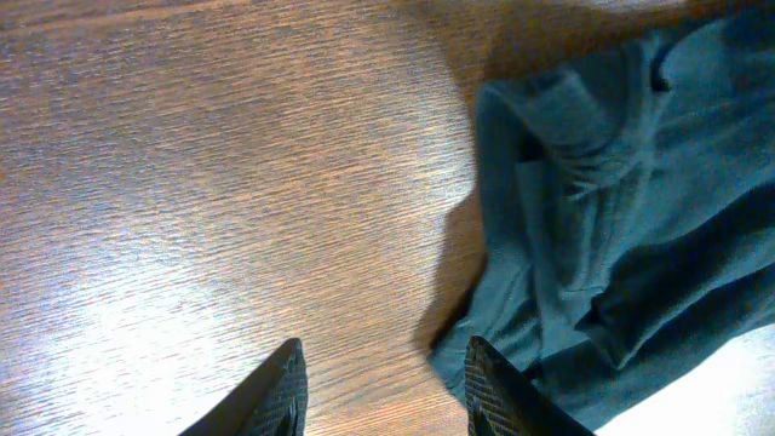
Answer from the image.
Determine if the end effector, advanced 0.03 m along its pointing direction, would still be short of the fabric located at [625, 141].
Yes.
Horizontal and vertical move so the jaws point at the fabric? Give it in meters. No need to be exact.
right: 0.08; up: 0.04
